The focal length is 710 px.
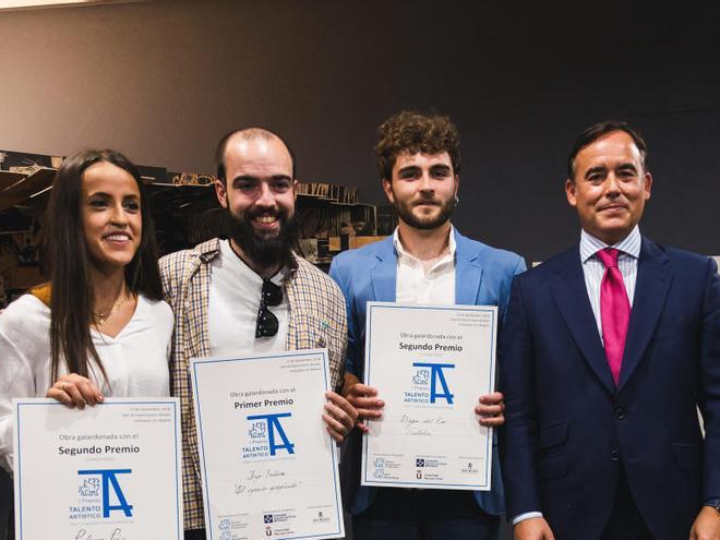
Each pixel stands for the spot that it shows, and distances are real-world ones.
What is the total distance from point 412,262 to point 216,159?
75cm

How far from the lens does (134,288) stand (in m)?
2.08

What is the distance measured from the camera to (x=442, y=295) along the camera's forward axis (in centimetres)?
239

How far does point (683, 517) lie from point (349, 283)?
1266 mm

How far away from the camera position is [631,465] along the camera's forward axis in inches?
77.3

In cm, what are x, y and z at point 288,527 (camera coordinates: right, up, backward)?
(-20, -72, -197)

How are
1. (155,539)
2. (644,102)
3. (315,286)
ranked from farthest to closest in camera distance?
(644,102) > (315,286) > (155,539)

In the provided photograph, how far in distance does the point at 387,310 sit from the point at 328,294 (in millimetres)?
234

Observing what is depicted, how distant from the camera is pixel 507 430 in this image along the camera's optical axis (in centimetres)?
213

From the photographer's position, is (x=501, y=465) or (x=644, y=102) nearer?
(x=501, y=465)

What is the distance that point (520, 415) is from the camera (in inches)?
83.0

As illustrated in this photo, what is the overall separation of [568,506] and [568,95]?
2444 mm

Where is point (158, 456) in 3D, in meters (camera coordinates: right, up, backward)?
(-0.53, -0.49, -1.89)

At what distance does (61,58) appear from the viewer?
438cm

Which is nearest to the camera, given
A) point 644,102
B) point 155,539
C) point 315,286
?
point 155,539

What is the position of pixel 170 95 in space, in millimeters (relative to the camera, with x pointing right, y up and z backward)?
(-1120, 1035, -4228)

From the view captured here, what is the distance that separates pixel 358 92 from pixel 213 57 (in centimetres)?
90

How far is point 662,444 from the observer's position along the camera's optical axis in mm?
1968

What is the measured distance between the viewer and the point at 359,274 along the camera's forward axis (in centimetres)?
248

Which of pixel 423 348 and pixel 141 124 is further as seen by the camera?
pixel 141 124

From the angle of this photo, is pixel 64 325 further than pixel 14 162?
No

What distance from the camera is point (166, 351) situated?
6.70 ft

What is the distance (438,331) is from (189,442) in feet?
2.64
